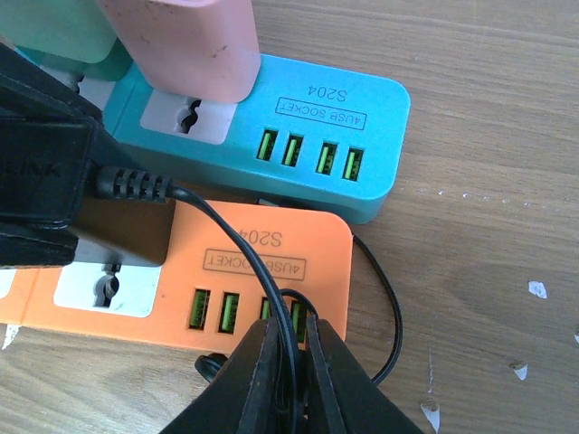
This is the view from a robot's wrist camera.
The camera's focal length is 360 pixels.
The spot at pixel (432,382) is at a depth of 13.0 centimeters.
The camera sees the spot at pixel (161,135) at a depth of 12.9 centimeters.
The depth gap between the spot at pixel (145,387) and the farther spot at pixel (366,15) is 3.8 centimeters.
The range from the camera to the spot at pixel (430,350) is 13.3 centimeters.
The spot at pixel (126,266) lies at roughly 11.5 centimeters from the camera.
The range from the camera to the spot at pixel (551,405) is 12.7 centimeters.
